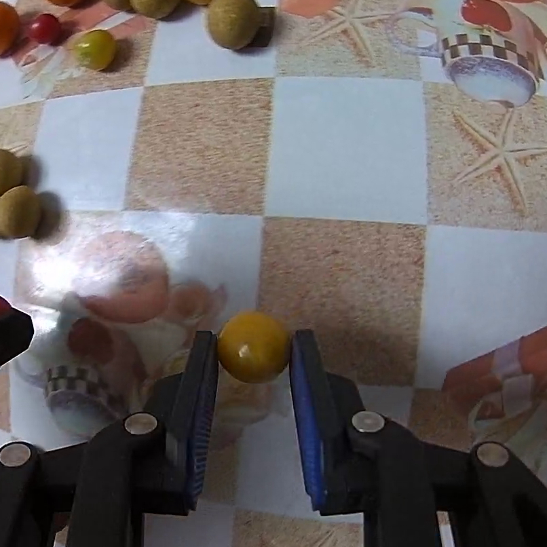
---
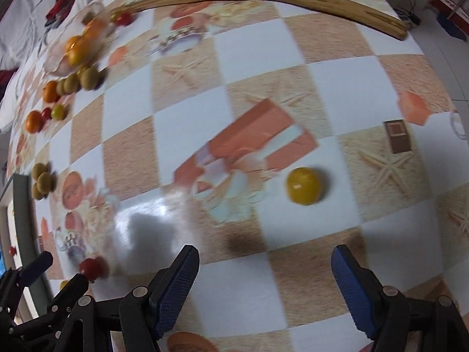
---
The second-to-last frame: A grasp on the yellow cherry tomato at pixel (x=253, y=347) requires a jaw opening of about 20mm.
